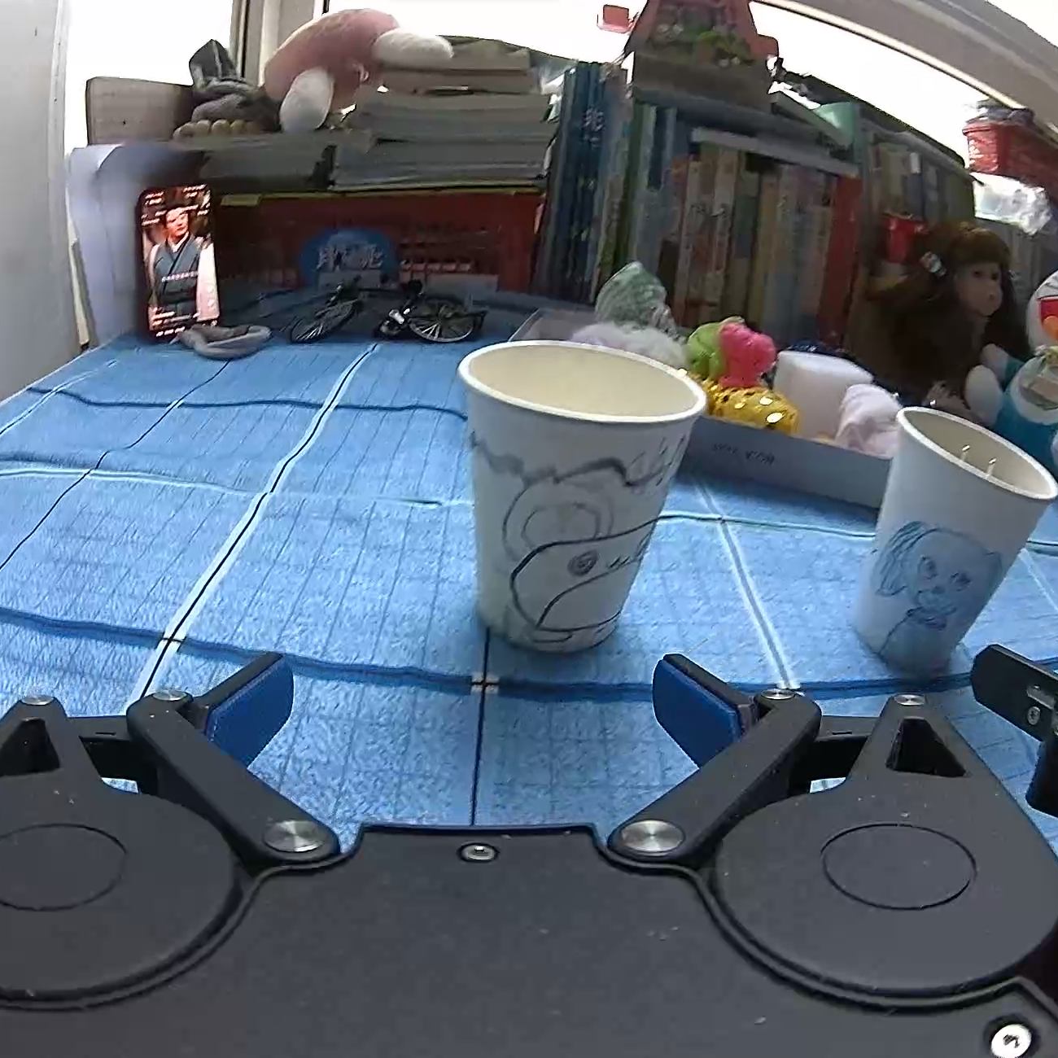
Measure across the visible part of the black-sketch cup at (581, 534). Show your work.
Physical size ≈ 10.9 cm
Opposite edges: (581, 345), (581, 649)
Apparent size = 649 − 345 = 304 px
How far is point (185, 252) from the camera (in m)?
0.509
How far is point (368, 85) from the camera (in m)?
0.484
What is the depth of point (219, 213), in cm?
53.2
